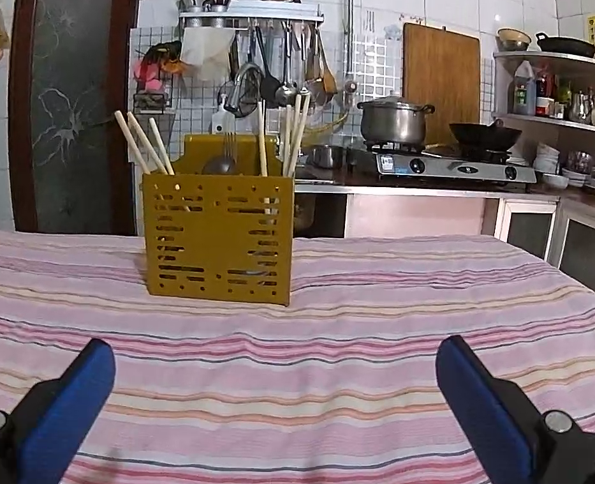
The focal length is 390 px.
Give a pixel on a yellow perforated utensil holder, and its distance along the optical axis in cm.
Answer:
(218,239), 38.0 cm

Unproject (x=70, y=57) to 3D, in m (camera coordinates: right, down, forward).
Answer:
(-1.002, -0.817, 1.393)

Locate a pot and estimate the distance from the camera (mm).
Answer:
(393, 122), 1293 mm

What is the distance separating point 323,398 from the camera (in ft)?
0.82

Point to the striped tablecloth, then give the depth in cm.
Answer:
[285, 367], 28.4 cm

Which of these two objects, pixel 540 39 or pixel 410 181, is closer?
pixel 410 181

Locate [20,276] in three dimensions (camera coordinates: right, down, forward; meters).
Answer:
(-0.326, 0.045, 0.380)

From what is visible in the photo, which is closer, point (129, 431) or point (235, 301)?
point (129, 431)

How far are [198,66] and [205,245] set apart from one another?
1.21m

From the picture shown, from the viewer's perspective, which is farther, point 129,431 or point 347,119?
point 347,119

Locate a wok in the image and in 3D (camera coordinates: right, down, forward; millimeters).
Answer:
[486, 135], at (737, -401, 1359)

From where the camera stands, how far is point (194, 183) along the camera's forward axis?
0.36m

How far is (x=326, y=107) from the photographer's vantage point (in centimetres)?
160.3

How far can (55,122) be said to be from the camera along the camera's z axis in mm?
1472

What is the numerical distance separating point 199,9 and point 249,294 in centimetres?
141.0

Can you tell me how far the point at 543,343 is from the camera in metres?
0.30

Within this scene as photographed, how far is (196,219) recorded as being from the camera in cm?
37.4

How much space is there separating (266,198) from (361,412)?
0.697 feet

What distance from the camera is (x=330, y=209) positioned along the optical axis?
4.094ft

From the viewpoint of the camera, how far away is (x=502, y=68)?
1.70 metres

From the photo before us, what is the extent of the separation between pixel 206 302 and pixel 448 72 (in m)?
1.73

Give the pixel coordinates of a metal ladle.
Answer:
(221, 164)
